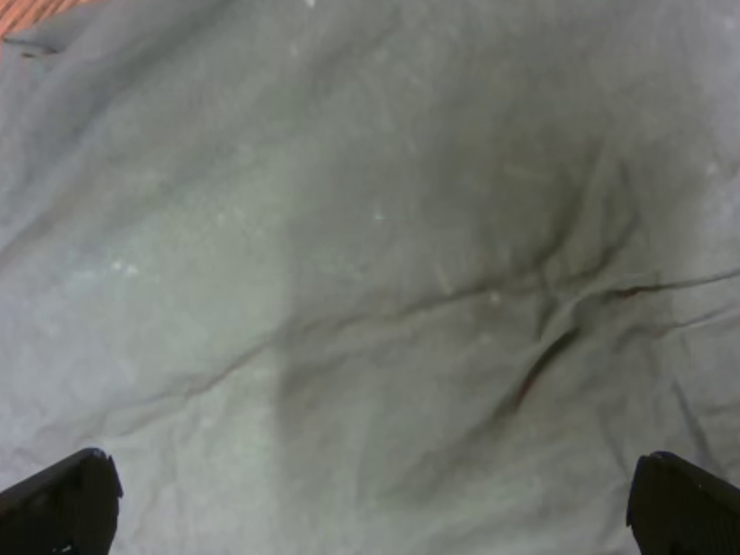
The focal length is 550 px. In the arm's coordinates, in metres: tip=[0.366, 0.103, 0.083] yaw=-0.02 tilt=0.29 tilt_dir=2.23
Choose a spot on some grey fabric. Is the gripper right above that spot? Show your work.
Grey fabric: pixel (418, 253)
Spot straight below the gripper: (425, 327)
Gap right in the image ~ -0.003 m
Gap up in the image ~ 0.024 m
Image right, in the arm's axes = (cos(yaw), sin(yaw)) = (cos(-0.02), sin(-0.02)) = (1.000, -0.020)
Image up, in the arm's axes = (-sin(yaw), cos(yaw)) = (0.020, 1.000)
Move = gap right * image right + gap up * image up = -0.003 * (1.000, -0.020) + 0.024 * (0.020, 1.000) = (-0.003, 0.024) m
Target = tip + move = (0.366, 0.103) + (-0.003, 0.024) = (0.363, 0.127) m
Length of the move = sqrt((-0.003)**2 + 0.024**2) = 0.024 m
Lined up (within 0.02 m)? 0.024 >= 0.02, so no
